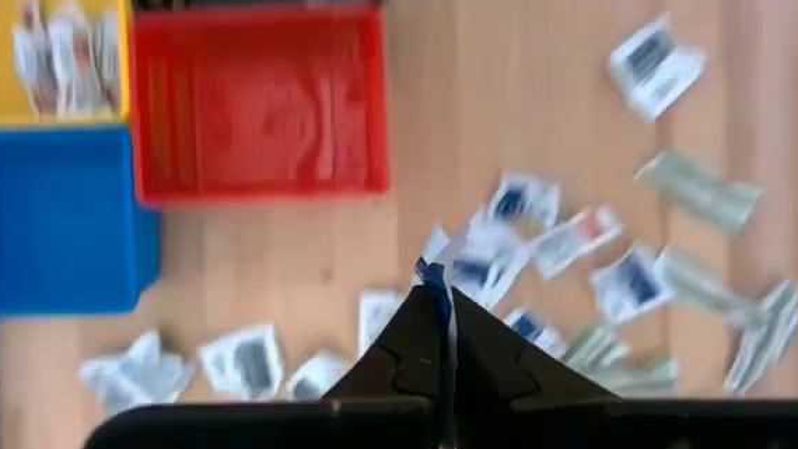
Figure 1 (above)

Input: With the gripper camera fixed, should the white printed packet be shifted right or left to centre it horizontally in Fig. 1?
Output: left
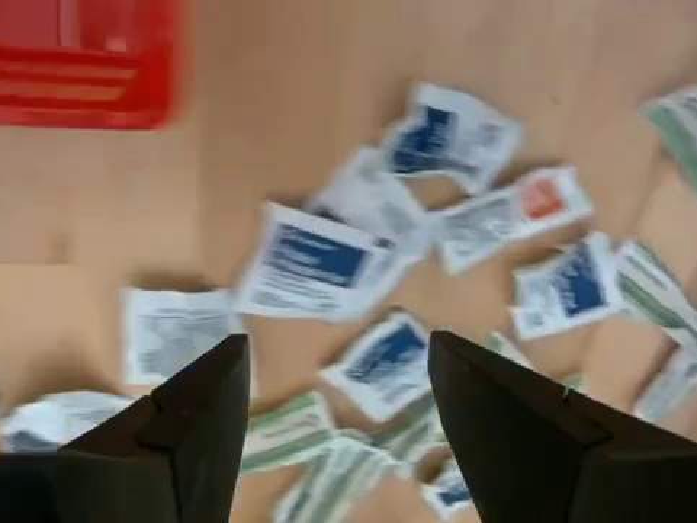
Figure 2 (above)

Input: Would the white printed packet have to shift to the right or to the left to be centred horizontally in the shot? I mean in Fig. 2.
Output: left
